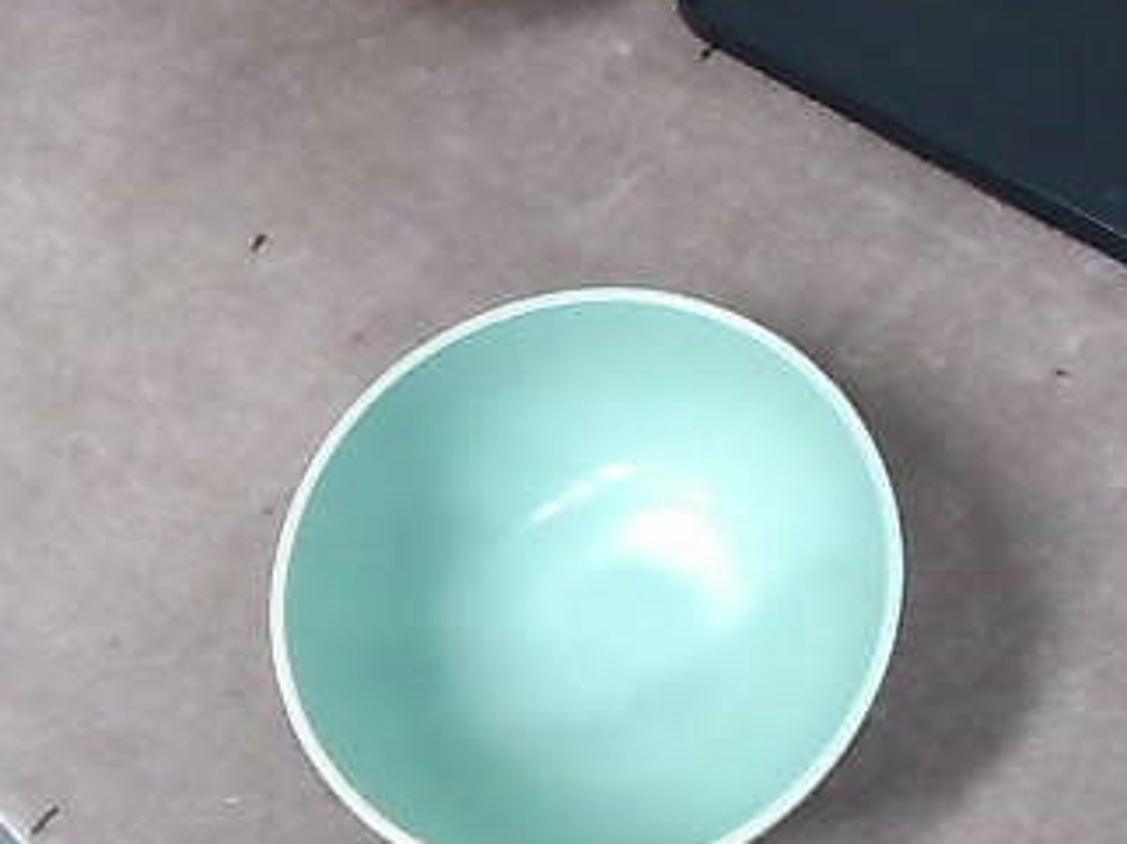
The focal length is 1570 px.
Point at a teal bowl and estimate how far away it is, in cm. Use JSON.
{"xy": [593, 590], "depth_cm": 35.4}
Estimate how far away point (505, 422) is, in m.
0.351
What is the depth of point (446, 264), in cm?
39.5
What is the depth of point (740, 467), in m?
0.344
